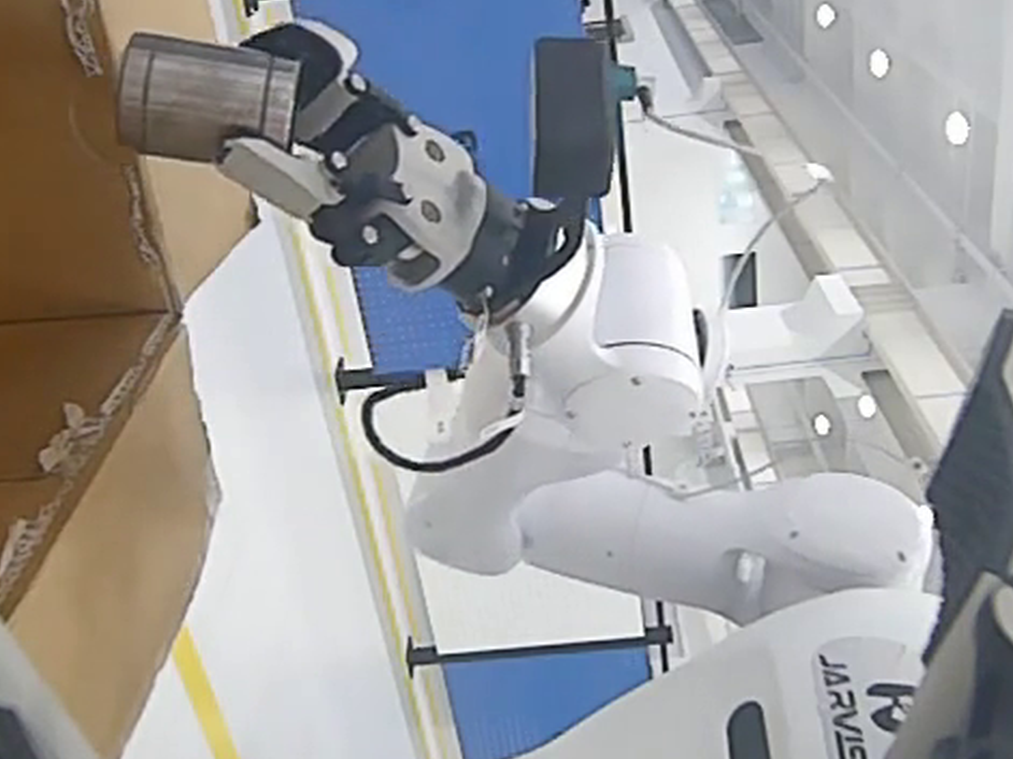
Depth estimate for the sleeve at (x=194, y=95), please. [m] 0.429 metres from the camera.
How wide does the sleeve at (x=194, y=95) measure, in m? Probably around 0.052 metres.
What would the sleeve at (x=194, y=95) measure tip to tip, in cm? Maybe 7.6 centimetres.
